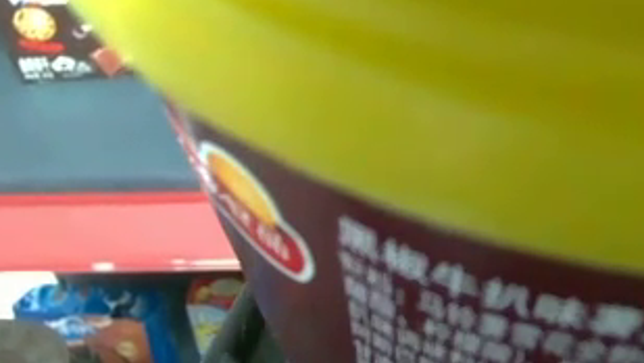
Guess how far pixel <178, 238> is from the lens.
a: 35.9 centimeters
b: 18.0 centimeters
c: 141.8 centimeters
d: 71.3 centimeters
Answer:
a
Verify: pixel <34, 230> has smaller depth from the camera than pixel <140, 341>.
a: Yes
b: No
Answer:
a
camera to pixel <149, 107> distance pls
a: 18.2 centimeters
b: 40.8 centimeters
c: 27.3 centimeters
Answer:
b
How far does pixel <88, 140> lie from the point of view of this shot?
a: 38.6 centimeters
b: 13.5 centimeters
c: 22.8 centimeters
Answer:
a
Pixel <161, 247> — depth?
a: 19.1 centimeters
b: 36.0 centimeters
Answer:
b
